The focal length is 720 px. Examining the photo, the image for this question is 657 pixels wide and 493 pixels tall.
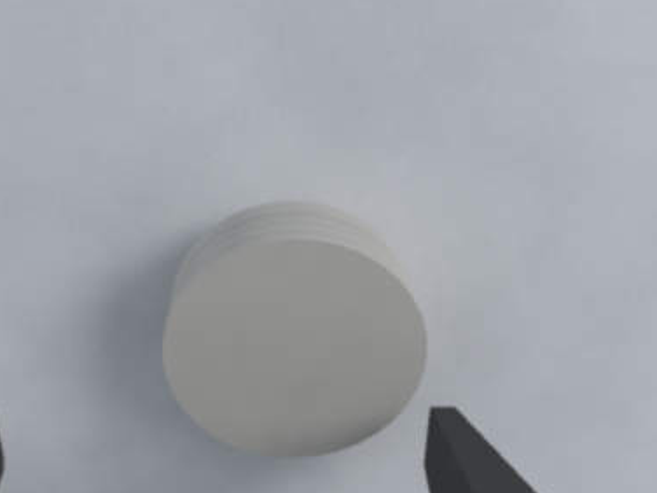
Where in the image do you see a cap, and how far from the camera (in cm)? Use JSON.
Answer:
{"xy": [294, 331], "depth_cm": 12.0}

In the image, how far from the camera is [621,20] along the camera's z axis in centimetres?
11.6

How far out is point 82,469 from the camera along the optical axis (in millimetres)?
150

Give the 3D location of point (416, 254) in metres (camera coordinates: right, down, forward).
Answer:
(0.016, 0.001, 0.132)

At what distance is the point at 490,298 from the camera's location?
13.8 centimetres

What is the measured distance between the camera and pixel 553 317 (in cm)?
14.1

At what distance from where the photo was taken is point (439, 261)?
0.133m

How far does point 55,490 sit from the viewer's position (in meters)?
0.152

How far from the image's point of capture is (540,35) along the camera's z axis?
0.116 meters

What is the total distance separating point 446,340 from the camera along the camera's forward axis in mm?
141
